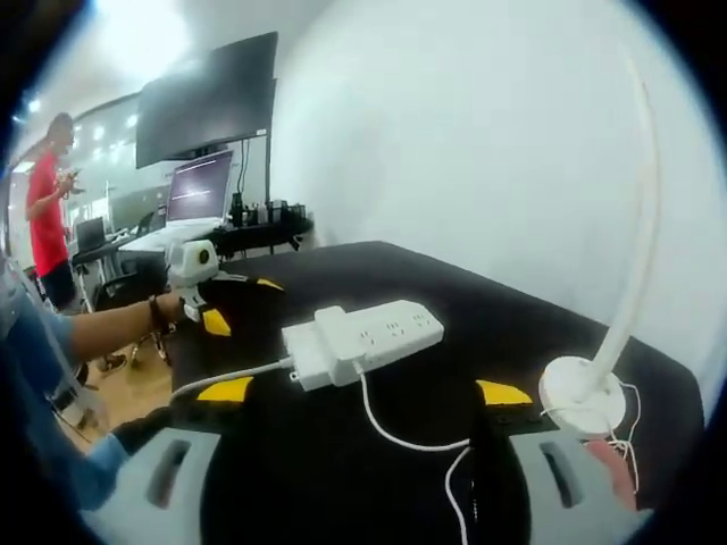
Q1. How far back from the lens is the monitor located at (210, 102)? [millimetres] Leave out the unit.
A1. 476

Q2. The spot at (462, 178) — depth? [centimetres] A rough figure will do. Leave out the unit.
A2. 59

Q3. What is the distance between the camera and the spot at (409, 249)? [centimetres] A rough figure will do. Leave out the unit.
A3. 83

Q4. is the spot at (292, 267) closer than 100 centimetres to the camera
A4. yep

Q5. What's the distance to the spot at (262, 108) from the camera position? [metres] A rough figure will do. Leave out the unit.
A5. 0.50

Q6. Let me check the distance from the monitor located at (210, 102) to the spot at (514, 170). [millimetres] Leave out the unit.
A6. 878

